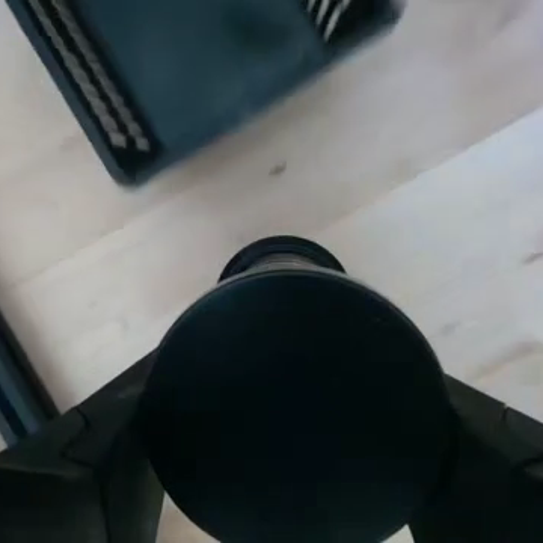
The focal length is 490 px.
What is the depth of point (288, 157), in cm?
21.5
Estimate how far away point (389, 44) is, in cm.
20.6
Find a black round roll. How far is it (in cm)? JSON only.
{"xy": [294, 398], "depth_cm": 7.1}
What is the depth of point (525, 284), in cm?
21.1
